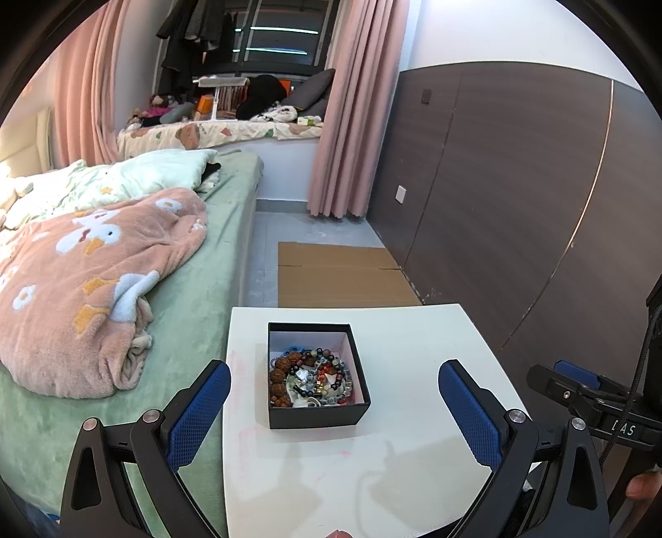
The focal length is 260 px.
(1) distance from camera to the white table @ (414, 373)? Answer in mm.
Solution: 345 mm
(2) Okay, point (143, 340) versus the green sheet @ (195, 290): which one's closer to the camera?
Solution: point (143, 340)
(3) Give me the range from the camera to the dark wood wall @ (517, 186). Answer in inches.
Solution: 24.4 in
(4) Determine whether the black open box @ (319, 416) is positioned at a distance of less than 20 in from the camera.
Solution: yes
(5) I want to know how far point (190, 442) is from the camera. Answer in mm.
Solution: 65 mm
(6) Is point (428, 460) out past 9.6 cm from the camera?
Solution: yes
